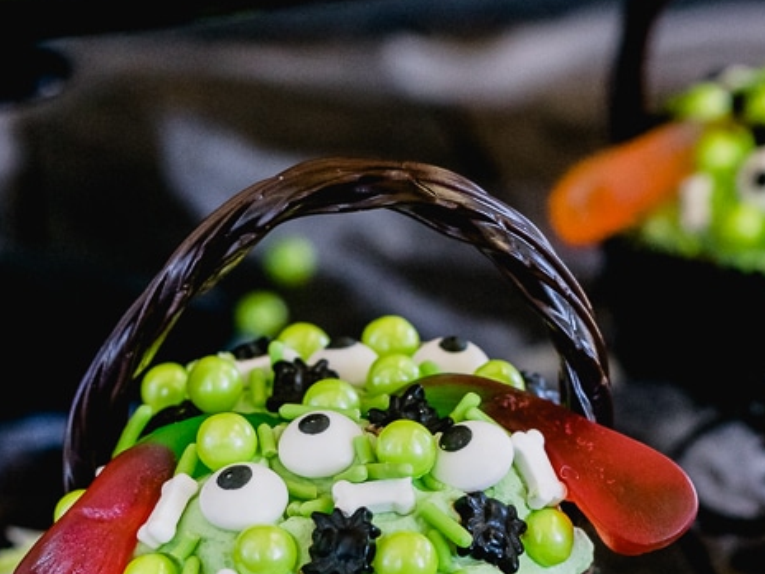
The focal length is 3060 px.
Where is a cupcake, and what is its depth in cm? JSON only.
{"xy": [333, 564], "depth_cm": 38.0}
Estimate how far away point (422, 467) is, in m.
0.388
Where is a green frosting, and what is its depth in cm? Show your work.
Location: (297, 520)
Edge pixels: (139, 546), (591, 550)
Size in the image = √((591 − 139)² + (550 − 546)²) = 452 px
Actual size ≈ 5.7 cm
Depth = focal length × actual size / size in the image = 3060 × 5.7 / 452 = 38.6 cm
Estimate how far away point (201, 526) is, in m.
0.389
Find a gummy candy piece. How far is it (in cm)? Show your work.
Location: (589, 464)
Edge pixels: (431, 375), (688, 526)
Size in the image = √((688 − 431)² + (526 − 375)²) = 298 px
Actual size ≈ 3.9 cm
Depth = focal length × actual size / size in the image = 3060 × 3.9 / 298 = 40.0 cm
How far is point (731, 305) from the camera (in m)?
0.530
